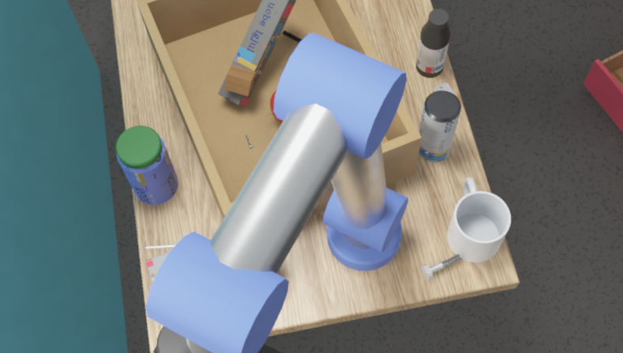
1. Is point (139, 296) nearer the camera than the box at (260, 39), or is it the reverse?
box at (260, 39)
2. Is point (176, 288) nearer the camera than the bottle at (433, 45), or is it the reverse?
point (176, 288)
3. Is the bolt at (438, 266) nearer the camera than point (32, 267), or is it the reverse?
bolt at (438, 266)
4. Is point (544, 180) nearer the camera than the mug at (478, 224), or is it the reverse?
mug at (478, 224)
